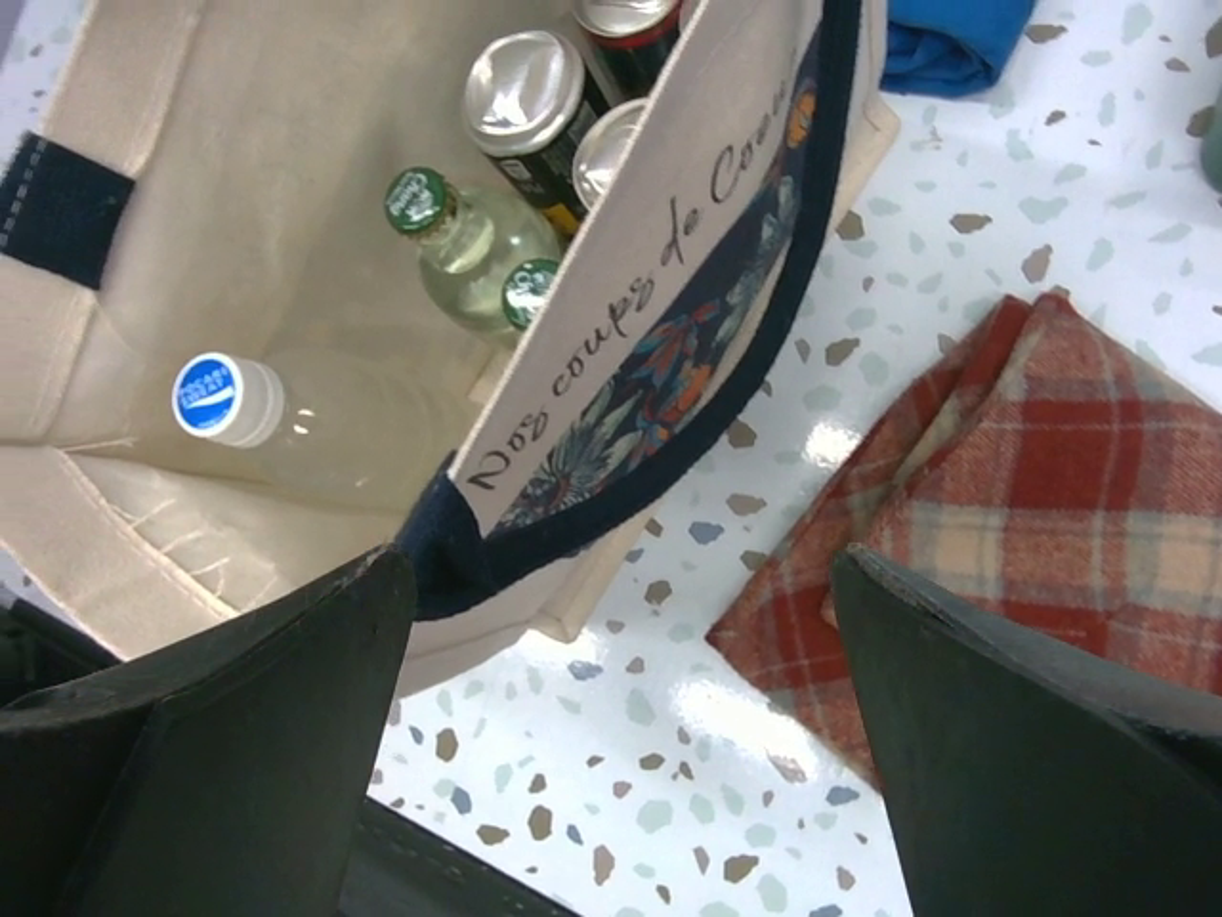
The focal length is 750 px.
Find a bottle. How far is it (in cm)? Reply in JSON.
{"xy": [472, 234], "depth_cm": 30.4}
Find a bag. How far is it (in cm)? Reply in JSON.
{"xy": [260, 123], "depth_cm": 27.3}
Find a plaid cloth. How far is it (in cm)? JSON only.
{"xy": [1041, 476], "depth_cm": 32.8}
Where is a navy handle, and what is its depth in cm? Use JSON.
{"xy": [464, 568], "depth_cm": 18.5}
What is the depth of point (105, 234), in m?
0.236
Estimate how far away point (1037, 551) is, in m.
0.337
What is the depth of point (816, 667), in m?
0.376
